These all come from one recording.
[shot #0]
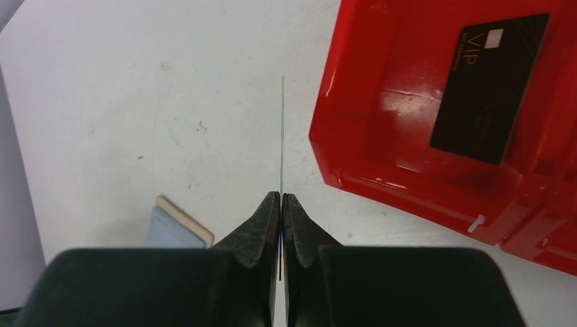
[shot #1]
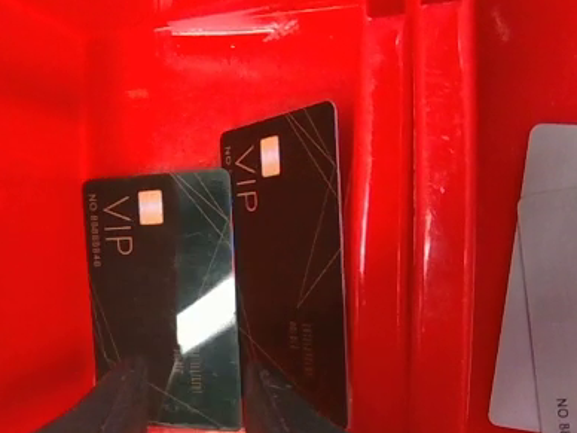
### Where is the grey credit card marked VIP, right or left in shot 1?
Left.

